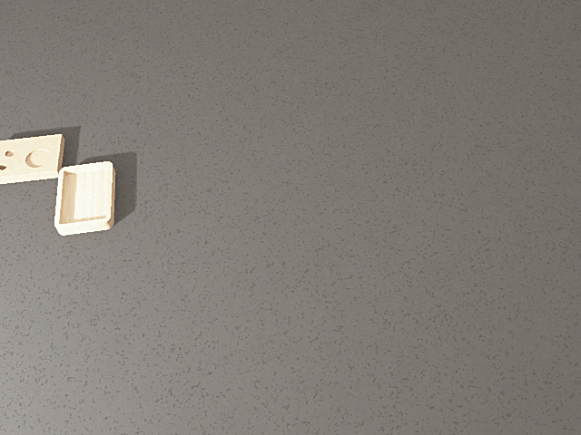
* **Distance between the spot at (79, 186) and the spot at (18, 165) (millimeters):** 80
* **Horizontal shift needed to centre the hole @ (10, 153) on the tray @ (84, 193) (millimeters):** 120
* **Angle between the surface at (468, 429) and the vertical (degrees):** 90
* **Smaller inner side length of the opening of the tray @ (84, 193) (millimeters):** 51
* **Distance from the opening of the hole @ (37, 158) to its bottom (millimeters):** 3
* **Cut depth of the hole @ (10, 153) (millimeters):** 4
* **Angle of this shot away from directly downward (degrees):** 36
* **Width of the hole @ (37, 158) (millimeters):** 29
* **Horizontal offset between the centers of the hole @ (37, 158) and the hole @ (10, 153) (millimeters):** 36
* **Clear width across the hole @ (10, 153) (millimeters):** 12
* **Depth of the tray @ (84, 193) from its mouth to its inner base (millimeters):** 8
